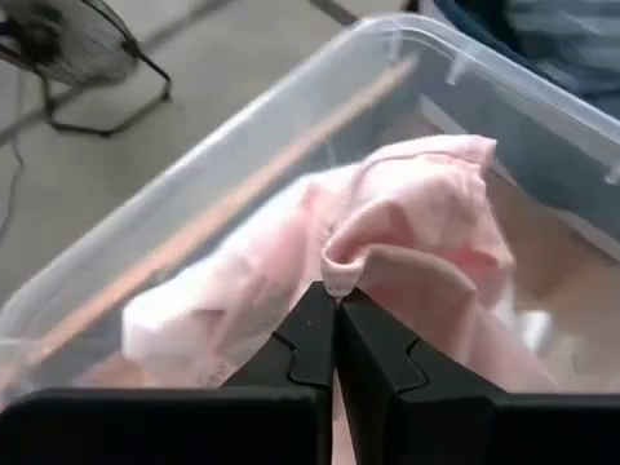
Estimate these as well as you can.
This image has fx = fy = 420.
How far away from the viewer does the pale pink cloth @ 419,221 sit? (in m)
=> Approximately 0.110 m.
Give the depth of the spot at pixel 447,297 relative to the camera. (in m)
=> The depth is 0.114 m.
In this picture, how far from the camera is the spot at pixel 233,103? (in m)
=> The camera is 1.429 m from the spot at pixel 233,103.
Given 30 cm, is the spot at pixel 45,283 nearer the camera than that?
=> Yes.
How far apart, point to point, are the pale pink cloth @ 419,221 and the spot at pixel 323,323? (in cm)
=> Best guess: 4.4 cm.
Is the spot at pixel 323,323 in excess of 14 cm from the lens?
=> No.
